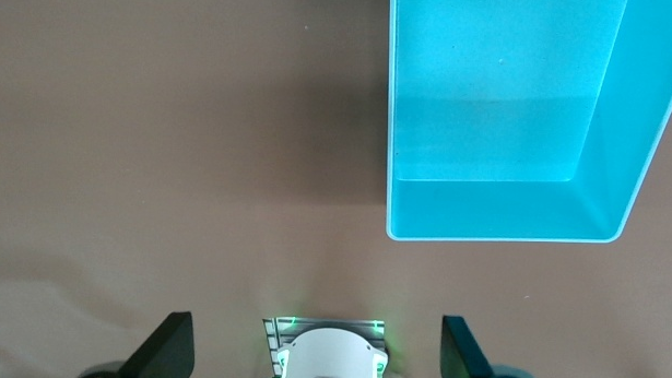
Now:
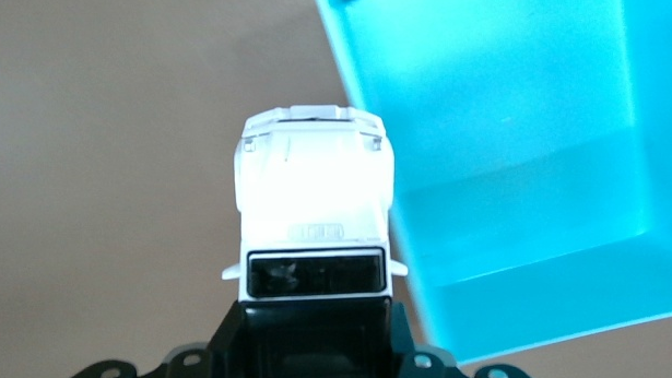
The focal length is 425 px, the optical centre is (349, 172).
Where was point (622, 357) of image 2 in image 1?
[514, 266]
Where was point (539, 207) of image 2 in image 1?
[500, 138]
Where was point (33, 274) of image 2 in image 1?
[38, 75]
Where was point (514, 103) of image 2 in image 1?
[513, 47]
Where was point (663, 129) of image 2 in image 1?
[617, 106]
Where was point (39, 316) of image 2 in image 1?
[38, 115]
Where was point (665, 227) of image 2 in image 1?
[585, 181]
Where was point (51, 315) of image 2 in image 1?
[50, 117]
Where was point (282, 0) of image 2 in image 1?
out of view
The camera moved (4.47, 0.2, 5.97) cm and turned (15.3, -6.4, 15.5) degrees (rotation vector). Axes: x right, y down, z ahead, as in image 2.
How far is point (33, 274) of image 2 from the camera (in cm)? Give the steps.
Same point in image 1: (38, 75)
Lens distortion: small
With the camera's turn undone = (38, 75) rotated by (-15.3, 6.4, -15.5) degrees = (107, 266)
Disparity in x = 107 − 33 = 74 px
Pixels from centre = 107 − 349 = -242 px
Depth = (focal length × move right − pixels from centre × move ahead) ÷ disparity = (425 × 4.47 − (-242) × 5.97) ÷ 74 = (1899.75 − (-1444.74)) ÷ 74 = 3344.49 ÷ 74 = 45.2 cm
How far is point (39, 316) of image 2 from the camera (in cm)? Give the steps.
Same point in image 1: (38, 115)
Lens distortion: small
With the camera's turn undone = (38, 115) rotated by (-15.3, 6.4, -15.5) degrees = (110, 303)
Disparity in x = 110 − 39 = 71 px
Pixels from centre = 110 − 349 = -239 px
Depth = (focal length × move right − pixels from centre × move ahead) ÷ disparity = (425 × 4.47 − (-239) × 5.97) ÷ 71 = (1899.75 − (-1426.83)) ÷ 71 = 3326.58 ÷ 71 = 46.9 cm
